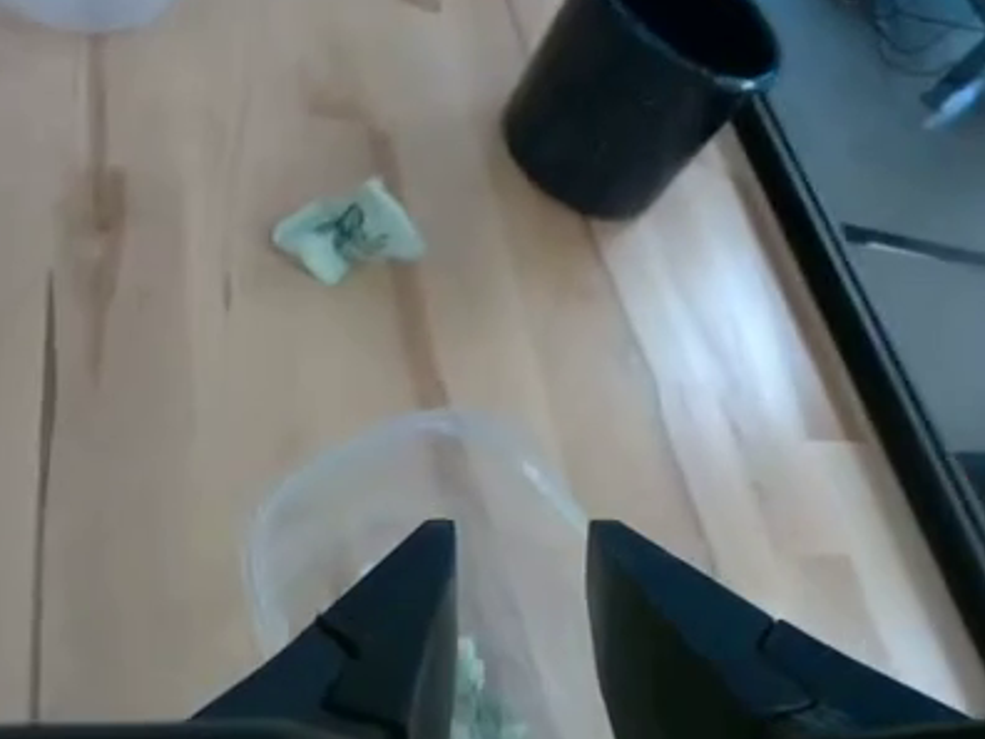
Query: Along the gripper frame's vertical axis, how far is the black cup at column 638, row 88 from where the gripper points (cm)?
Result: 6.9 cm up
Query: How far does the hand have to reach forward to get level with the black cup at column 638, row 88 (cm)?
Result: 25.8 cm
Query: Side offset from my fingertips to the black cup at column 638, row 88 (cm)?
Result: 5.9 cm to the right
